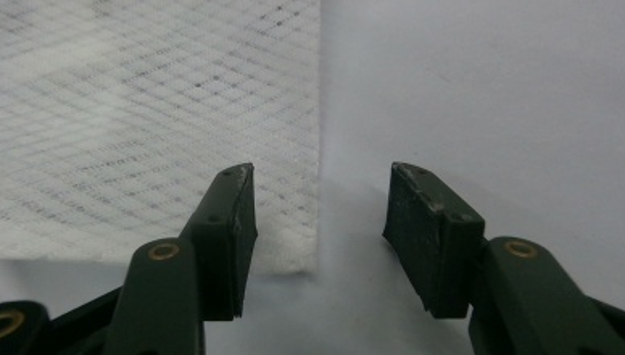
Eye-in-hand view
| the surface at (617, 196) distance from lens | 10.8 cm. |
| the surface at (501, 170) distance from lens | 11.6 cm. |
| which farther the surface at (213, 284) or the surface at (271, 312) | The surface at (271, 312). |
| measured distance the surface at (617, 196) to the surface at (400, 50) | 8.7 cm. |
